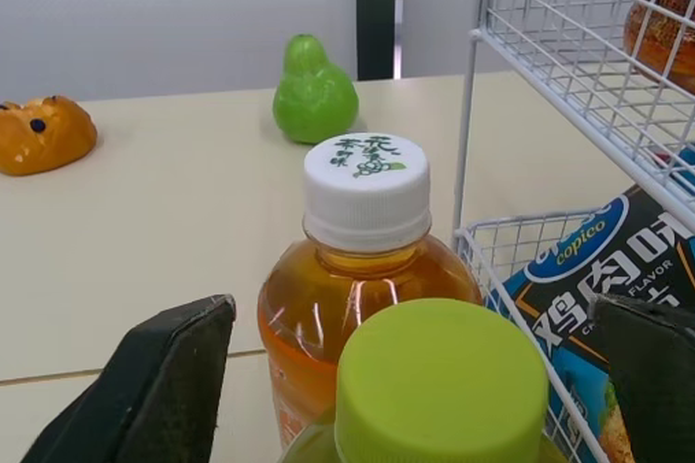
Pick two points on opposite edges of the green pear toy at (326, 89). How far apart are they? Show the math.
Physical size ≈ 6.8 cm
Endpoints: (276, 89), (355, 89)
Apparent size = 355 - 276 = 79 px
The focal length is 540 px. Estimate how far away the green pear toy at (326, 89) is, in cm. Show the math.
Depth = focal length · physical size / apparent size = 540 · 6.8 / 79 = 46.5 cm
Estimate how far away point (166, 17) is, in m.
0.672
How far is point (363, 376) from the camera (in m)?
0.071
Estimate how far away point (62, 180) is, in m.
0.432
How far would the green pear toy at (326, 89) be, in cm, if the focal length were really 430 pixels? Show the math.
Depth = focal length · physical size / apparent size = 430 · 6.8 / 79 = 37.0 cm
